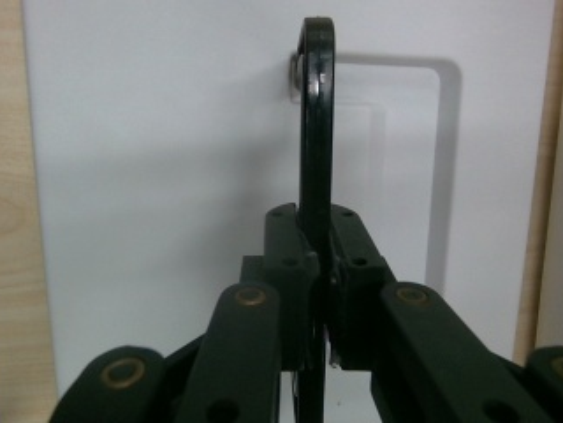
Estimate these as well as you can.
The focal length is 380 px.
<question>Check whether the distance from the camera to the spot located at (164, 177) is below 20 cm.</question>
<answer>yep</answer>
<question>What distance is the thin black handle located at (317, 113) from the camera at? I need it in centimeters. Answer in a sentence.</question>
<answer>The estimated depth of the thin black handle located at (317, 113) from the camera is 8.8 cm.</answer>
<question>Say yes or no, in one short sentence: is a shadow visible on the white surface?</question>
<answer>Yes, a shadow is visible on the white surface.</answer>
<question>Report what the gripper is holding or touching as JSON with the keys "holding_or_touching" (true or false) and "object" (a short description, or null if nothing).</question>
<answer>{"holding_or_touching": true, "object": "thin, glossy black object with a rounded end, like a handle"}</answer>
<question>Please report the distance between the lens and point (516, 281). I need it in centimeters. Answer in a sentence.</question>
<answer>In this image, the depth of point (516, 281) is roughly 18.7 cm.</answer>
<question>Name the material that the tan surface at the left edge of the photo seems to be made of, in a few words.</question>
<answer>Wood or wood-look laminate</answer>
